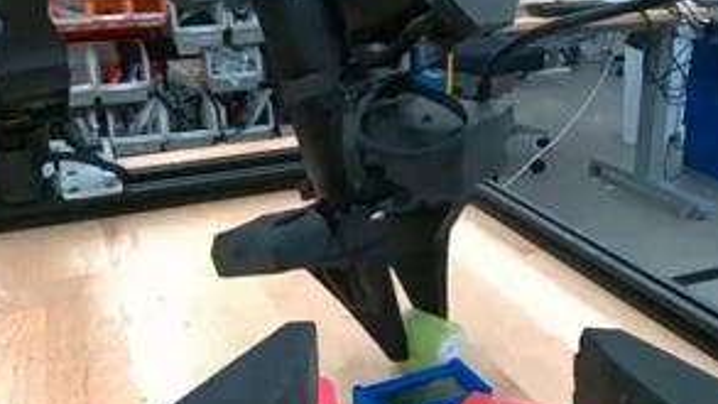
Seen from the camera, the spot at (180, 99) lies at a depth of 2286 mm.
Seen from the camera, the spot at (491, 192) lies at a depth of 670 mm.
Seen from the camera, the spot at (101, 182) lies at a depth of 693 mm.
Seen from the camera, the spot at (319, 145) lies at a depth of 394 mm.
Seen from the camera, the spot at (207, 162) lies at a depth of 759 mm.
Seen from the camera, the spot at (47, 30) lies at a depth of 618 mm.
